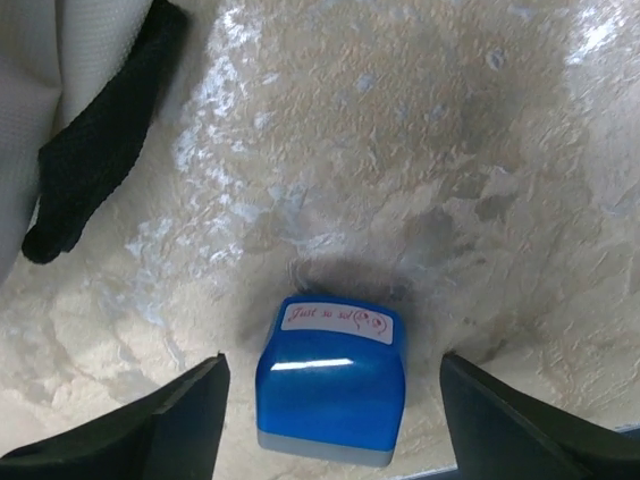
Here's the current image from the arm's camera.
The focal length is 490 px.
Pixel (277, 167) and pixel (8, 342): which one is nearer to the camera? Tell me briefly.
Of the two, pixel (277, 167) and pixel (8, 342), the one nearest the camera is pixel (277, 167).
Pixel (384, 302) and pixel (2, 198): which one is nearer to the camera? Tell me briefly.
Of the two, pixel (384, 302) and pixel (2, 198), the one nearest the camera is pixel (2, 198).
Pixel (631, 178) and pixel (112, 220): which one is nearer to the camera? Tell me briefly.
Of the two, pixel (631, 178) and pixel (112, 220), the one nearest the camera is pixel (631, 178).
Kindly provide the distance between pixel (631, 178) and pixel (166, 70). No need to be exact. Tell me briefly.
Pixel (631, 178) and pixel (166, 70) are 11 centimeters apart.
